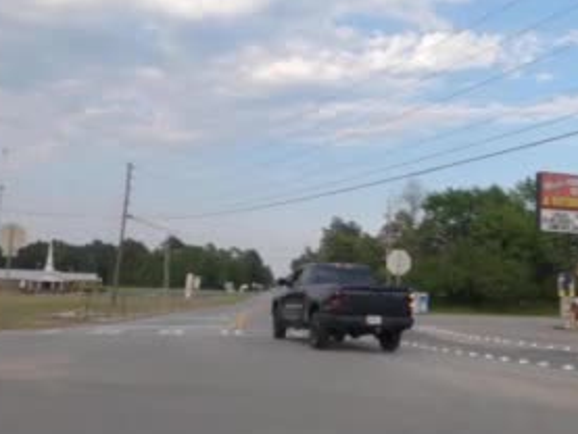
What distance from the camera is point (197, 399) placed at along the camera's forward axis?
34.3 ft

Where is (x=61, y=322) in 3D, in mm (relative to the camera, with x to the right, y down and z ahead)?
(-8564, 4007, 33417)

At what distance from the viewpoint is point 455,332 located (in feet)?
97.3

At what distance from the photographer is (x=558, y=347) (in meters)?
23.1

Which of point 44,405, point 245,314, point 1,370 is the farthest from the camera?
point 245,314

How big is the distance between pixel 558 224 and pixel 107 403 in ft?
127

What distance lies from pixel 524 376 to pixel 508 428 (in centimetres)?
584

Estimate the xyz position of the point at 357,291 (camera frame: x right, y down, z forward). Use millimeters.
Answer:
(1512, 1618, 18577)

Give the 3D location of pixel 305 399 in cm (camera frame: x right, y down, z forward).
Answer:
(21, 225, 1056)

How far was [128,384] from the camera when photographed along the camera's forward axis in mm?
11924

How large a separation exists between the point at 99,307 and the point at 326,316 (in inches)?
1432

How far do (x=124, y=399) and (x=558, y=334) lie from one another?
80.3 feet

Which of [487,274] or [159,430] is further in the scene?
[487,274]

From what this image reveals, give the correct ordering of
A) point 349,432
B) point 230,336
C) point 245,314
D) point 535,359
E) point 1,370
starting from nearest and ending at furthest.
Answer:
point 349,432, point 1,370, point 535,359, point 230,336, point 245,314

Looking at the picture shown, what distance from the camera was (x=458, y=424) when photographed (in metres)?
8.81

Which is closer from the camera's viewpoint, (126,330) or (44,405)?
(44,405)

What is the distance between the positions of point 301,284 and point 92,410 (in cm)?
1142

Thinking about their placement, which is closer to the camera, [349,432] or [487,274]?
[349,432]

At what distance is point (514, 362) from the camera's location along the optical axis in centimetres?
1735

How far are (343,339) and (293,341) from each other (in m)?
1.33

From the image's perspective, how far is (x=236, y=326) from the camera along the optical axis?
29.7 metres

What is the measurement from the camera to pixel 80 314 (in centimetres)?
3990

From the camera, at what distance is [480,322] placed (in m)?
42.4
